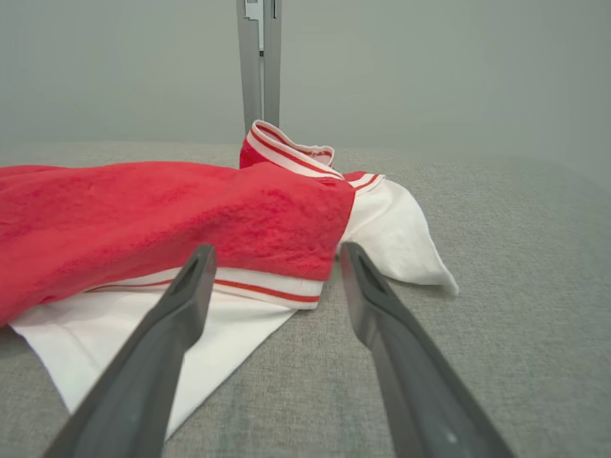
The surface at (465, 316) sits 20 cm from the camera.
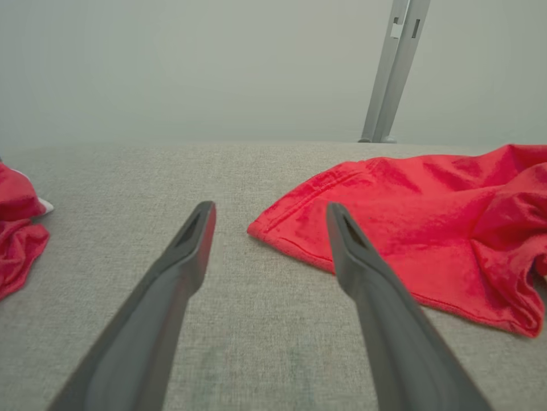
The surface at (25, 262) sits 19 cm from the camera.
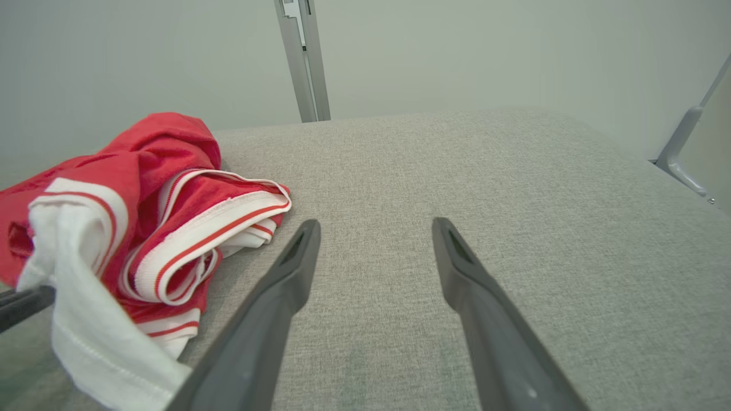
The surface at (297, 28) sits 59 cm from the camera.
